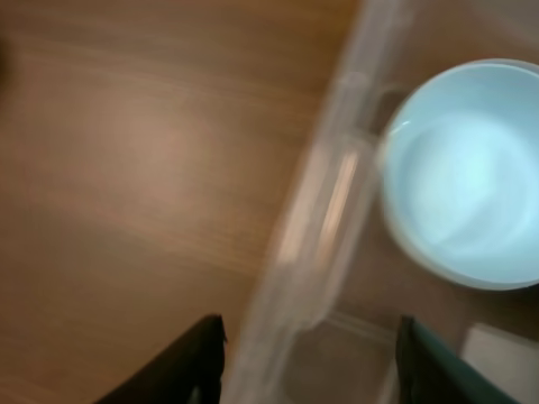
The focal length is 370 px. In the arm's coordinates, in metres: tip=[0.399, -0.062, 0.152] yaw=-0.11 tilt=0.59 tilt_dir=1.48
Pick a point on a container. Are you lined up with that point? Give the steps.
Container: pixel (340, 285)
Spot straight below the gripper: (314, 281)
Error right in the picture ≈ 0.018 m
Error up in the picture ≈ -0.002 m
Picture right, in the arm's axes = (cos(yaw), sin(yaw)) = (cos(-0.11), sin(-0.11)) = (0.994, -0.110)
Picture up, in the arm's axes = (-sin(yaw), cos(yaw)) = (0.110, 0.994)
Move = error right × picture right + error up × picture up = 0.018 × (0.994, -0.110) + (-0.002) × (0.110, 0.994) = (0.018, -0.004) m
New position = tip + move = (0.399, -0.062) + (0.018, -0.004) = (0.417, -0.066) m
Length of the move = √(0.018² + (-0.004)²) = 0.018 m
Lined up (within 0.02 m)? 0.018 < 0.02, so yes
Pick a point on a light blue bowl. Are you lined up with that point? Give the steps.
Light blue bowl: pixel (500, 172)
Spot straight below the gripper: (314, 281)
Error right in the picture ≈ 0.118 m
Error up in the picture ≈ 0.071 m
Picture right, in the arm's axes = (cos(yaw), sin(yaw)) = (cos(-0.11), sin(-0.11)) = (0.994, -0.110)
Picture up, in the arm's axes = (-sin(yaw), cos(yaw)) = (0.110, 0.994)
Move = error right × picture right + error up × picture up = 0.118 × (0.994, -0.110) + 0.071 × (0.110, 0.994) = (0.125, 0.058) m
New position = tip + move = (0.399, -0.062) + (0.125, 0.058) = (0.524, -0.004) m
Length of the move = √(0.125² + 0.058²) = 0.138 m
Lined up (within 0.02 m)? 0.138 ≥ 0.02, so no
